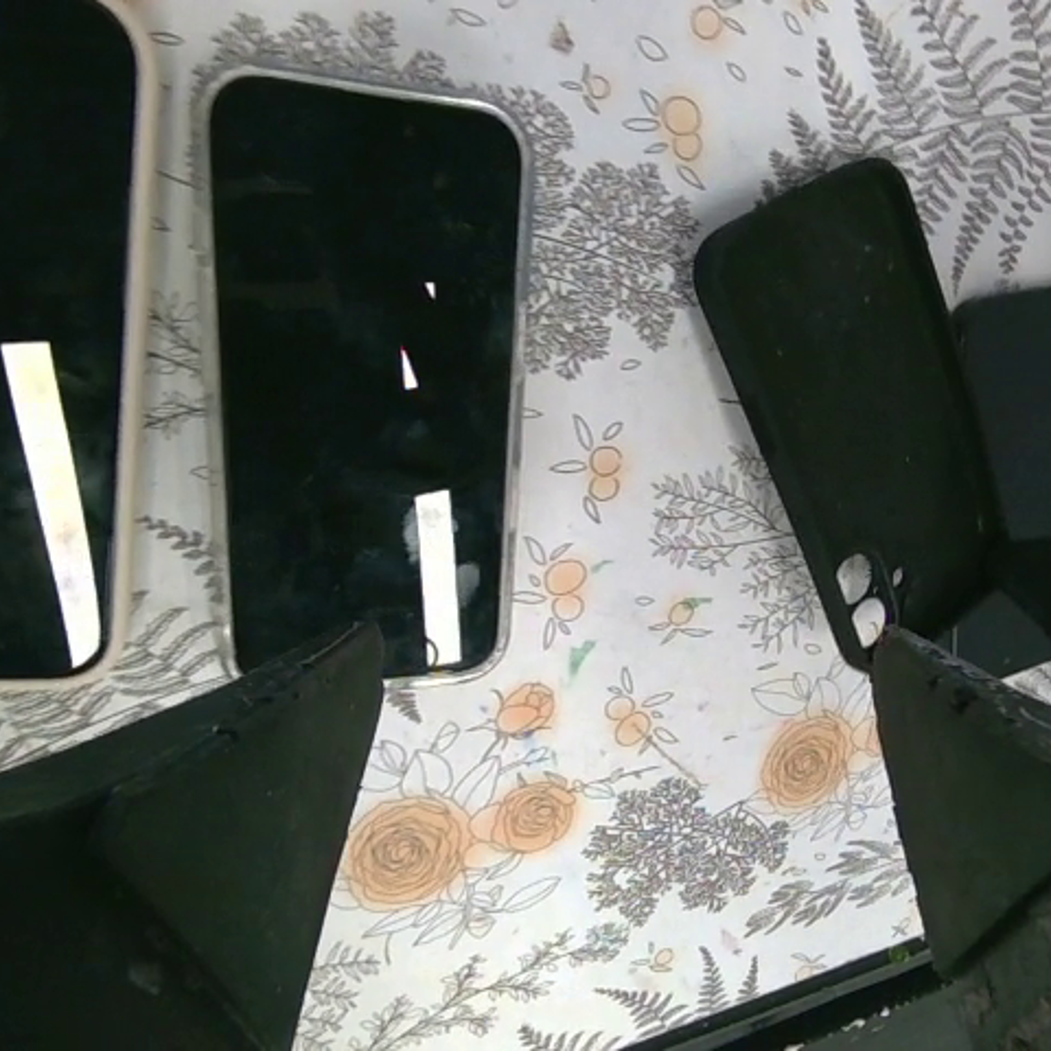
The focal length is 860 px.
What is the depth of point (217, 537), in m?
0.206
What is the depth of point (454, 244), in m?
0.205
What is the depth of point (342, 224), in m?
0.195
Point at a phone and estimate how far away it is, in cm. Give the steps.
Pixel: (362, 206)
Endpoints: (219, 370), (510, 383)
Span in the image = √((510 − 219)² + (383 − 370)²) = 291 px
Physical span ≈ 6.8 cm
Distance = focal length × physical span ÷ span in the image = 860 × 6.8 ÷ 291 = 20.1 cm
